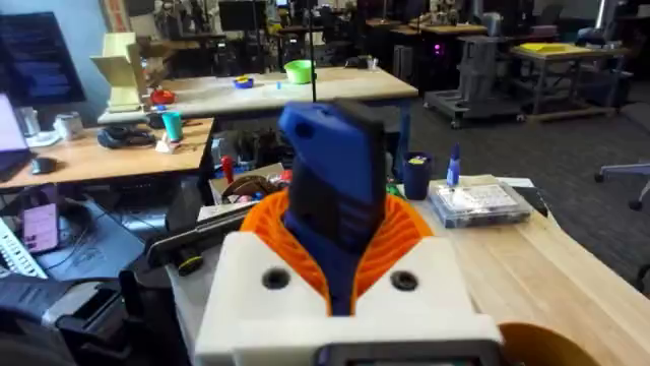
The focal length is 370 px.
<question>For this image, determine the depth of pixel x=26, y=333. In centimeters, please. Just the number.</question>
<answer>38.4</answer>
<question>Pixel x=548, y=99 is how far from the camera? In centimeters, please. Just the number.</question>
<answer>397.4</answer>
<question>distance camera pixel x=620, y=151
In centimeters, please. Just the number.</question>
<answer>298.2</answer>
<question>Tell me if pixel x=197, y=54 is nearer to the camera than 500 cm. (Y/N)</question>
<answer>Y.</answer>
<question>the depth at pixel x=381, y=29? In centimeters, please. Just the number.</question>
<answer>423.2</answer>
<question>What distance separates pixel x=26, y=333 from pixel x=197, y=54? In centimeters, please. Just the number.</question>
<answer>325.4</answer>
